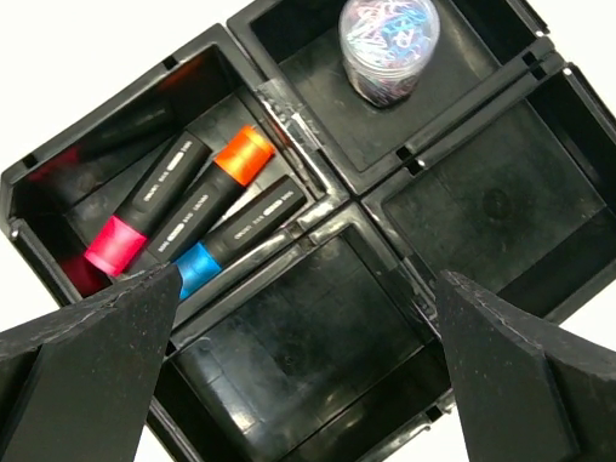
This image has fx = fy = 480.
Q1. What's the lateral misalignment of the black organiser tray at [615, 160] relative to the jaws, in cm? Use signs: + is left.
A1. -19.4

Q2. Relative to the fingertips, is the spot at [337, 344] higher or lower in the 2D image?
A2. lower

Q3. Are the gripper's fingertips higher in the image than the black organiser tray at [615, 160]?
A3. no

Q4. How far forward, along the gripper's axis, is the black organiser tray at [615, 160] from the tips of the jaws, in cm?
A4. 14.6

